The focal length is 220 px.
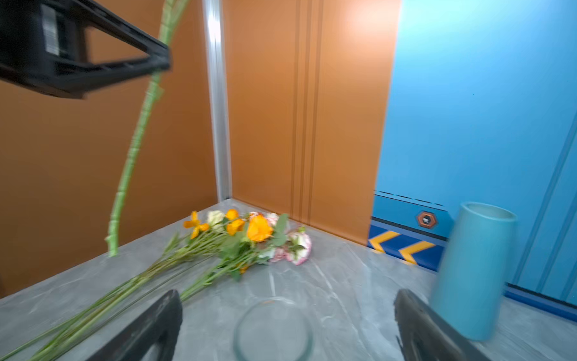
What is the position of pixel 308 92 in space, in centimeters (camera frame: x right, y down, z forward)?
(6.2, -25.2, 65.6)

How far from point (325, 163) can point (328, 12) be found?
387mm

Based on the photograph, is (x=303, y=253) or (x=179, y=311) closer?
(x=179, y=311)

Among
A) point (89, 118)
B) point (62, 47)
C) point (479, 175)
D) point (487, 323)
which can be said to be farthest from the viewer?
point (89, 118)

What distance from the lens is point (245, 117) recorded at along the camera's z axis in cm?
81.9

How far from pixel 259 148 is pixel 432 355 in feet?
2.554

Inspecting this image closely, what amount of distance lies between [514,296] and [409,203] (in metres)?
0.281

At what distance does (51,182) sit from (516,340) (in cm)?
101.7

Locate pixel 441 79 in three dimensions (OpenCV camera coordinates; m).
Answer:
(0.341, -0.212, 0.477)

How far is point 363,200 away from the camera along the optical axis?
2.109ft

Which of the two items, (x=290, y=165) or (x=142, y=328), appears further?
(x=290, y=165)

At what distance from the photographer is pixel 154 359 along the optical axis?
8.2cm

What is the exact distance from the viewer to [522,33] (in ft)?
1.307

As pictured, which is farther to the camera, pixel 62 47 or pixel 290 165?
pixel 290 165

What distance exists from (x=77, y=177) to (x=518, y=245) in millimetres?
1056

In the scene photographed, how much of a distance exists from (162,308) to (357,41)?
0.644m

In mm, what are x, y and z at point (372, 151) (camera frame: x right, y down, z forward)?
(231, -76, 596)

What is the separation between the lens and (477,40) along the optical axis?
1.418ft

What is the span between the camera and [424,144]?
20.71 inches

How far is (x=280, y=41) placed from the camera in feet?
2.186

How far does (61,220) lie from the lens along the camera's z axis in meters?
0.542

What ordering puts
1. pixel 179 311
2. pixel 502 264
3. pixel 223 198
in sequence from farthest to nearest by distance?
pixel 223 198, pixel 502 264, pixel 179 311

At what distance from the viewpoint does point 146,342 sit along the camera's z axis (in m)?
0.074
